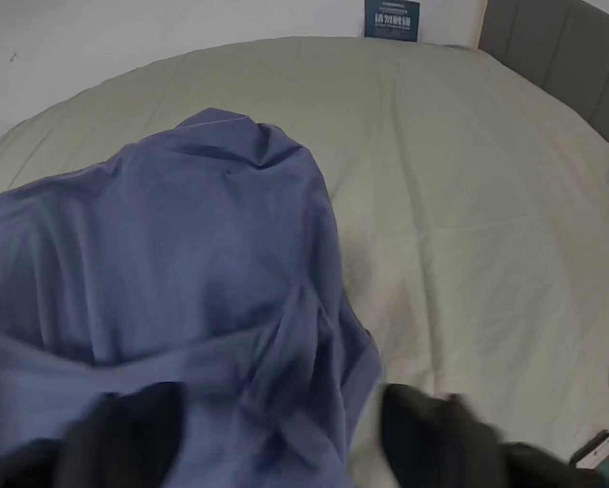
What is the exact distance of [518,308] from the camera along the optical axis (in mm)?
168

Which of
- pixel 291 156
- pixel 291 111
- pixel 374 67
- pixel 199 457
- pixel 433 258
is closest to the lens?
pixel 199 457

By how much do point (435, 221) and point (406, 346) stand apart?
108 mm

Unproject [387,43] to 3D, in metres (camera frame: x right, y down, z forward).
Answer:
(0.212, -0.497, 0.543)

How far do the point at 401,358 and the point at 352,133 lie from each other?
0.740ft

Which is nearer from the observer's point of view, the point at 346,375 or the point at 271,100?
the point at 346,375

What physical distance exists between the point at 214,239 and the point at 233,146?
0.10 meters

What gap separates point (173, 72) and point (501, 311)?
67.5 cm

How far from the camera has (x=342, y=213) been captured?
21.6cm

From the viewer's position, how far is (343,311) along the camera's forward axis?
17.1 cm

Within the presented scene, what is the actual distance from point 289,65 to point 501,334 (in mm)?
487

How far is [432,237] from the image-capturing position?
203 mm

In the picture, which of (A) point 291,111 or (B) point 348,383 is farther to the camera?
(A) point 291,111

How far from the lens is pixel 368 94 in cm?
33.6

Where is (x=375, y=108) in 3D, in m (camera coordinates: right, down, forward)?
(0.091, -0.171, 0.312)

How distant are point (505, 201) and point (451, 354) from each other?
168 mm

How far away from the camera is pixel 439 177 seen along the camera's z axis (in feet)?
0.78

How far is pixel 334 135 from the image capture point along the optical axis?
0.28 metres

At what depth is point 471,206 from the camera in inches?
8.66

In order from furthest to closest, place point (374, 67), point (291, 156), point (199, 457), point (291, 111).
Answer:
point (374, 67) > point (291, 111) > point (291, 156) > point (199, 457)

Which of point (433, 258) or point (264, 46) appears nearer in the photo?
point (433, 258)

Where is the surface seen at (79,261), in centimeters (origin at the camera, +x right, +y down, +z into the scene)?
(-20.6, 1.2, 19.3)

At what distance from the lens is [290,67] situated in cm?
41.2
